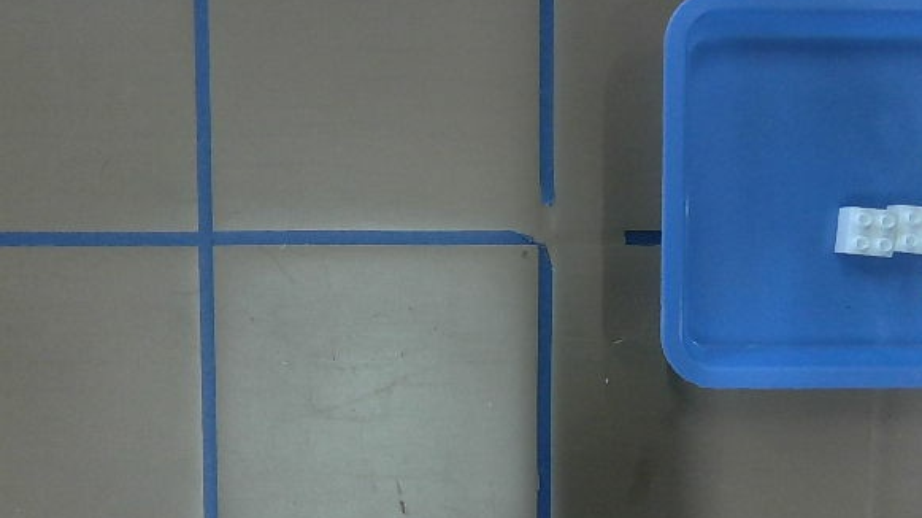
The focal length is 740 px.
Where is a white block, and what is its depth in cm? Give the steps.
Location: (865, 231)
Edge pixels: (863, 255), (868, 209)
Apparent size = sqrt((868 - 863)^2 + (255 - 209)^2) = 46 px
Actual size ≈ 3.1 cm
Depth = focal length * actual size / apparent size = 740 * 3.1 / 46 = 49.9 cm
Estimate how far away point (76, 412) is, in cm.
52.4
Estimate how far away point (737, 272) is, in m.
0.52
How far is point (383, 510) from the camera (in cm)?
52.9
